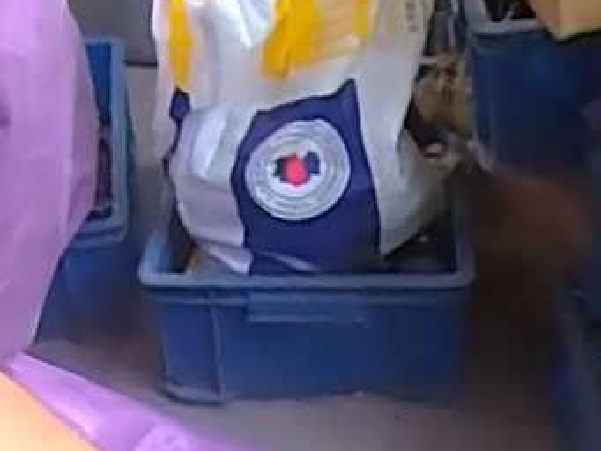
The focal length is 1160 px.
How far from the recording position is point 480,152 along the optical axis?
1.037m

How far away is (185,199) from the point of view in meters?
1.043

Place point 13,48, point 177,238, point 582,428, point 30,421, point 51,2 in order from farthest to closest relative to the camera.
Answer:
point 177,238 > point 582,428 > point 51,2 > point 13,48 > point 30,421

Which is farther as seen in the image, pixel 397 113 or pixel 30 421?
pixel 397 113

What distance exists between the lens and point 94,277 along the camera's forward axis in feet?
3.699

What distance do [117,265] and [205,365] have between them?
13.6cm

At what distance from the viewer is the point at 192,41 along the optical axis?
34.63 inches

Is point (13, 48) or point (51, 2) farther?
point (51, 2)

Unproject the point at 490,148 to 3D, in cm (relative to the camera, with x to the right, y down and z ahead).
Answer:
(16.5, -6.7, 101.4)

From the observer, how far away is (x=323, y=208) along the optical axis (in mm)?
973

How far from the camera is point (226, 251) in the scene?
104.4 cm

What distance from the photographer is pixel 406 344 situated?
1040 mm

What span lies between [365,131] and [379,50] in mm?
70

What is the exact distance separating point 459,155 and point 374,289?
0.563 feet

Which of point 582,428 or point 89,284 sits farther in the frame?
point 89,284

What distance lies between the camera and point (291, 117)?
3.274ft

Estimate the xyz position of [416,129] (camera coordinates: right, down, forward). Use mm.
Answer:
(115, -95, 1149)

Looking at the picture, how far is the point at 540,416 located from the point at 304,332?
218 millimetres

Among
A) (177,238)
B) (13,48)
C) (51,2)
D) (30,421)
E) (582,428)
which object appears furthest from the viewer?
(177,238)

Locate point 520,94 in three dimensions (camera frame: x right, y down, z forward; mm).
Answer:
(175, -105, 928)

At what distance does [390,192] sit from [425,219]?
9.8 centimetres

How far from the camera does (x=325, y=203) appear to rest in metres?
0.971

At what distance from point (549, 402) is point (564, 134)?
9.56 inches
